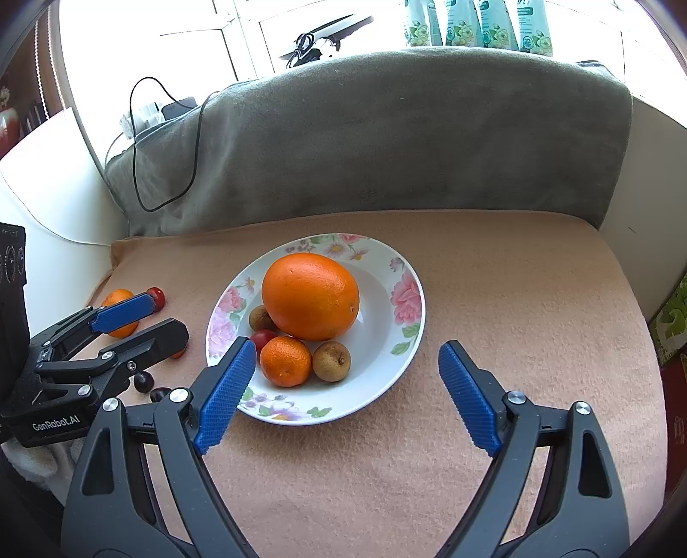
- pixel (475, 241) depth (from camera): 9.3 in
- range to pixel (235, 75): 29.9 in
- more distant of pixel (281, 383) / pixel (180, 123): pixel (180, 123)
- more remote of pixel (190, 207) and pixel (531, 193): pixel (190, 207)
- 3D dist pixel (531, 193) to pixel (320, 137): 9.1 in
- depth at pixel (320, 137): 9.2 in
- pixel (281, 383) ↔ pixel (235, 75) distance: 43.4 in
